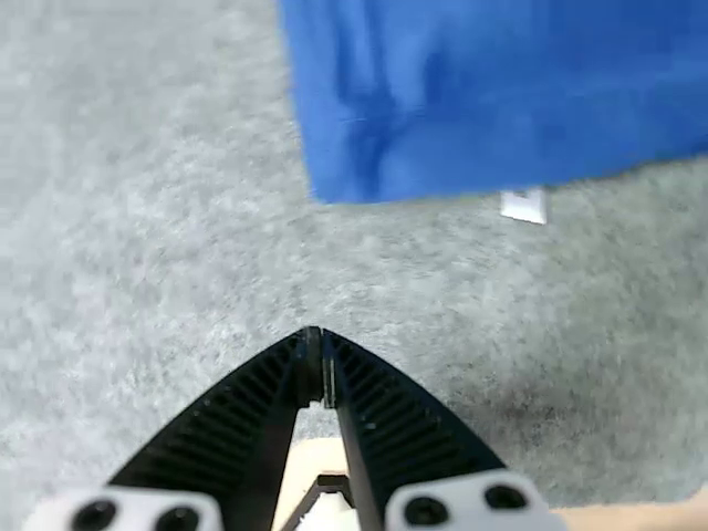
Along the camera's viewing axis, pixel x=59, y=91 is 0.180 m out.
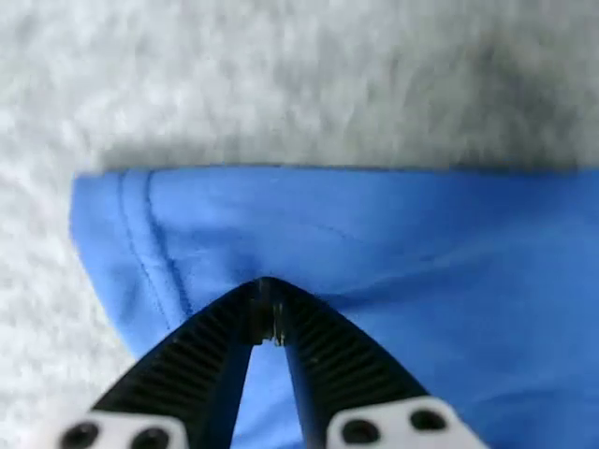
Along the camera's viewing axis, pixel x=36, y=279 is 0.129 m out.
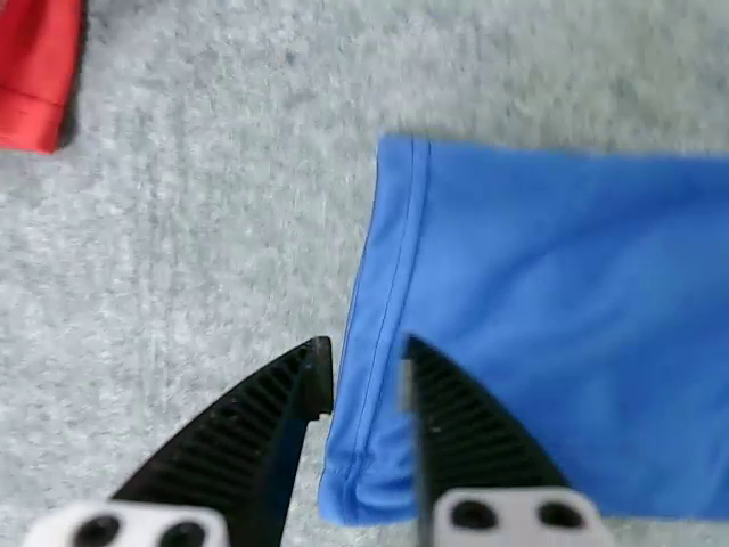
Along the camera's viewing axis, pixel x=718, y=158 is 0.188 m out.
